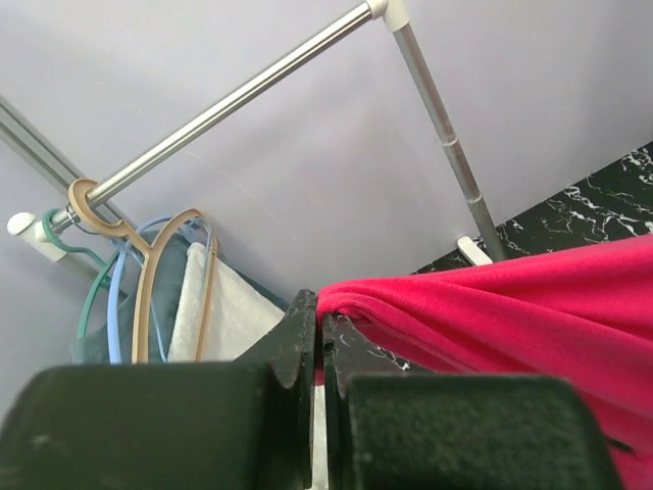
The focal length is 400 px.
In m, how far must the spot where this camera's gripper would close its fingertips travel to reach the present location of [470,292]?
0.055

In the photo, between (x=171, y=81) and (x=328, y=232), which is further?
(x=328, y=232)

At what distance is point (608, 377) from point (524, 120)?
0.701 metres

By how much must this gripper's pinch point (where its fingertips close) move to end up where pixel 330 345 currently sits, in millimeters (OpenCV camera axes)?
(2, 3, -57)

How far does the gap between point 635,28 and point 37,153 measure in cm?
98.5

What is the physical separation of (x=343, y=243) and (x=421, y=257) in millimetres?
190

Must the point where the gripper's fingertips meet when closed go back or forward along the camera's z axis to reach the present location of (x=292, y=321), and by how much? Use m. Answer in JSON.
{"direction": "back", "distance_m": 0.040}

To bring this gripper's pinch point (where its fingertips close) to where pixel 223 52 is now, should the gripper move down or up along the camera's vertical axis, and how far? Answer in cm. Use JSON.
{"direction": "up", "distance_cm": 30.2}

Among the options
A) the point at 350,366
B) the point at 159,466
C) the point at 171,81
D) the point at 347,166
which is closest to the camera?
the point at 159,466

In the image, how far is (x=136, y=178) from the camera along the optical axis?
44.1 cm

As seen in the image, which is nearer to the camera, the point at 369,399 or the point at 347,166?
the point at 369,399

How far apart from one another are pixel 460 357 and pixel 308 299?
0.065 metres

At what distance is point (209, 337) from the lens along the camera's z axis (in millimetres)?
551

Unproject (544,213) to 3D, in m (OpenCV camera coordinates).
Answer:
(0.449, -0.073, 0.820)

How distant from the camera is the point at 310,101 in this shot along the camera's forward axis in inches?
24.90

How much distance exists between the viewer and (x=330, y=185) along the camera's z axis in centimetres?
72.4

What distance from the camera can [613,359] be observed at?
0.148m

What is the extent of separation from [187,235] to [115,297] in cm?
25.5

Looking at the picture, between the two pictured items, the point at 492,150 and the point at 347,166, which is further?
the point at 492,150

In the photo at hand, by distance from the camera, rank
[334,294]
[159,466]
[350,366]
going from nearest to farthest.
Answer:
[159,466] → [350,366] → [334,294]

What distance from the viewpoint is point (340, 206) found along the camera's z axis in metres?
0.755

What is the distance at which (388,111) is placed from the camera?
26.33 inches

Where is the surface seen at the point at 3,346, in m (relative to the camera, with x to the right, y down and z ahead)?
(-0.331, 0.100, 0.402)

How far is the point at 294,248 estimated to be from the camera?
0.787m

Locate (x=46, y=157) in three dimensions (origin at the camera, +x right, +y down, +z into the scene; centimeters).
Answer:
(-41.4, -13.4, 57.8)

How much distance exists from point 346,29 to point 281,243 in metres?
0.441

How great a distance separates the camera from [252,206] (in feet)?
2.349
